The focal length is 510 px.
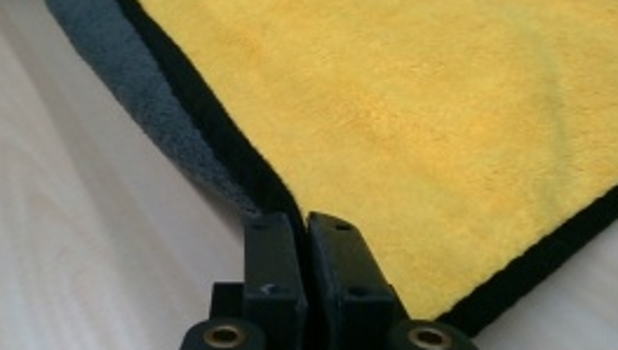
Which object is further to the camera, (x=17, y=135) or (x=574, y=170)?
(x=17, y=135)

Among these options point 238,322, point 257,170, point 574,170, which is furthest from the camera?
point 574,170

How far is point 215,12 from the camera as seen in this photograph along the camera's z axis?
0.936ft

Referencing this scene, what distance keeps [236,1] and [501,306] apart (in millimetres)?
212

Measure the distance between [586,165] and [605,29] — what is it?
9.1cm

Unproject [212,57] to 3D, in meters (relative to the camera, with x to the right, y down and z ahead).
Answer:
(-0.049, -0.059, 0.257)

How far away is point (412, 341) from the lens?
0.071 meters

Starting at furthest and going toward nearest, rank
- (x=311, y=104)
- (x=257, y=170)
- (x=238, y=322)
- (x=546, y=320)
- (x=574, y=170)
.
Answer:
1. (x=311, y=104)
2. (x=574, y=170)
3. (x=546, y=320)
4. (x=257, y=170)
5. (x=238, y=322)

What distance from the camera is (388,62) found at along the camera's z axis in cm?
24.9

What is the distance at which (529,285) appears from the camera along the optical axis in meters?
0.179

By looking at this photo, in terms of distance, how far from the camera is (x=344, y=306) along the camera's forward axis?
0.074 metres

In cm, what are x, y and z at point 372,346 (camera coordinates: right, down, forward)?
(0.9, 2.5, 7.5)

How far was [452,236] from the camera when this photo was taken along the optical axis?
0.182 meters

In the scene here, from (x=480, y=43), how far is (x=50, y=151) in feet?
0.688

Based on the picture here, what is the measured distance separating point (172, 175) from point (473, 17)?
16.7cm

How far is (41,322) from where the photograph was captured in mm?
174

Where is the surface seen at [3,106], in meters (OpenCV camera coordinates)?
(-0.163, -0.037, 0.257)

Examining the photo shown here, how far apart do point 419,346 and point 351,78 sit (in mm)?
185

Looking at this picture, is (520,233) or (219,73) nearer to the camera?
(520,233)

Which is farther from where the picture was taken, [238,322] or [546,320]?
[546,320]

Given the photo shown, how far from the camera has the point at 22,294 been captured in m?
0.182

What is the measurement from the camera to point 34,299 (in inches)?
7.12

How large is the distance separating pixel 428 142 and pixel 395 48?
0.064m
